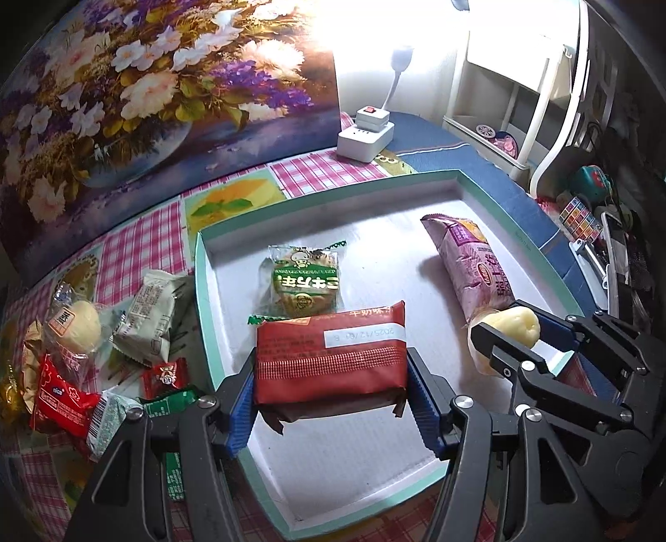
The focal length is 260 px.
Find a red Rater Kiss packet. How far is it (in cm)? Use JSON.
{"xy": [322, 365], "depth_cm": 9.6}
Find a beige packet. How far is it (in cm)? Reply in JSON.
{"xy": [142, 335], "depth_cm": 15.3}
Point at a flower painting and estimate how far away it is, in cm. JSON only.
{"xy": [140, 134], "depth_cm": 20.1}
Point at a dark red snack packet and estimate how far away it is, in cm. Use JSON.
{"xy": [167, 377], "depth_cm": 14.2}
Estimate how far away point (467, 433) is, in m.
0.058
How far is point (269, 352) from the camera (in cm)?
10.1
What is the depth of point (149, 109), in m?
0.188
